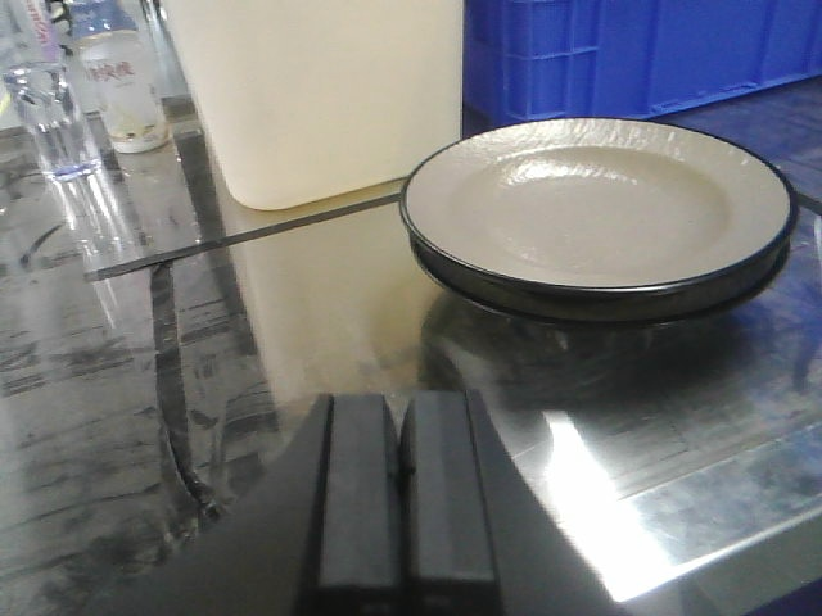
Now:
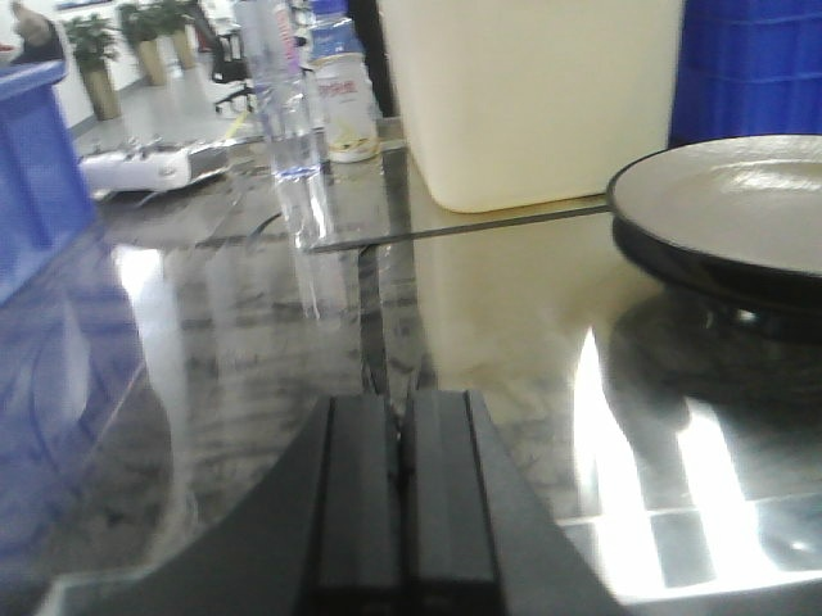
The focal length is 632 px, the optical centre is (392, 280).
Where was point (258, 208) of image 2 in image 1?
[28, 223]
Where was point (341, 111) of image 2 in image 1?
[118, 96]
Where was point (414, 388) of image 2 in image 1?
[218, 445]
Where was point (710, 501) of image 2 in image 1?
hidden
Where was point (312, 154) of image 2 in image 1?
[89, 146]
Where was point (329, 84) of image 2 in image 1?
[99, 66]
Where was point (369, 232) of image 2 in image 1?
[163, 245]
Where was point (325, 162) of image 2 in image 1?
[108, 154]
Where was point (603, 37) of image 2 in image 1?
[383, 22]
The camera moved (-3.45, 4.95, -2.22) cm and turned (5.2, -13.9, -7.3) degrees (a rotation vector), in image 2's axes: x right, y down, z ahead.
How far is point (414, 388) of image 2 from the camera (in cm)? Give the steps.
Same point in image 1: (218, 445)
Lens distortion: small
With the camera's turn undone = (218, 445) rotated by (-5.2, 13.9, 7.3) degrees = (350, 486)
Parallax in y = 486 - 388 = 98 px
Pixels from centre = 486 - 280 = 206 px
Depth = (focal length * move down - pixels from centre * move ahead) / parallax = (632 * 4.95 - 206 * (-2.22)) / 98 = (3128.4 - (-457.32)) / 98 = 3585.72 / 98 = 36.6 cm
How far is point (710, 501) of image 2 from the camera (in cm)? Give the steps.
Same point in image 1: hidden, so can't triangulate
Depth by eye ~ 27.4 cm
